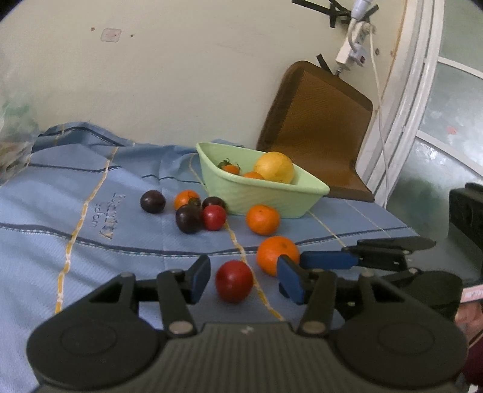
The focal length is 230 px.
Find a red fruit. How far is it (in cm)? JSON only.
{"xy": [233, 281], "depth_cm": 15.1}
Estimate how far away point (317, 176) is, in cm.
53.4
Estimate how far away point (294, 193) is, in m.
0.268
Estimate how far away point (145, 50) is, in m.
0.286
